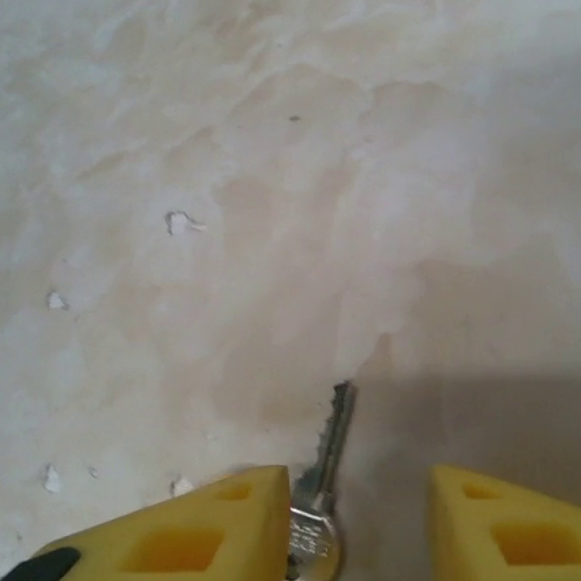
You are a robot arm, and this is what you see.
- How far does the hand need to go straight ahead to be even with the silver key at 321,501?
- 1.0cm forward.
